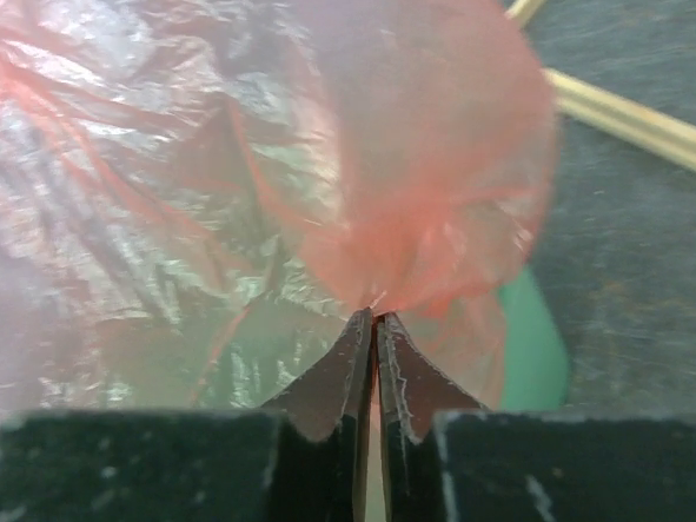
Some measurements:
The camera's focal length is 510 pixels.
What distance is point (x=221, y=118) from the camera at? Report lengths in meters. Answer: 0.239
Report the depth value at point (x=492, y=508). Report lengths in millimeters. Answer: 29
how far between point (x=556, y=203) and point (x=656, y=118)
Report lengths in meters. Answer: 0.106
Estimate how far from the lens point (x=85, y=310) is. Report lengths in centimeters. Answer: 24.2
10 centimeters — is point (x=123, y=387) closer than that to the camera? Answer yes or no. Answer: no
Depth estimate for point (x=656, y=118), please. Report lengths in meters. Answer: 0.396
